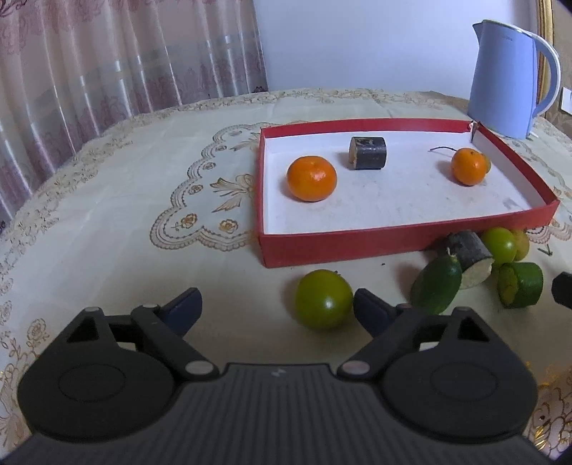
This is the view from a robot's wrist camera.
Estimate the distance from the camera to the white floor at x=363, y=205. (in centimeters) Answer: 22.8 centimeters
distance camera the surface at x=135, y=235
(in centimeters) Answer: 23.4 centimeters
Give me the depth of the surface at x=181, y=170. (in centimeters) Answer: 32.2 centimeters
What distance separates the thin stem at x=443, y=147 from the camera? (in centimeters) Answer: 29.2 centimeters
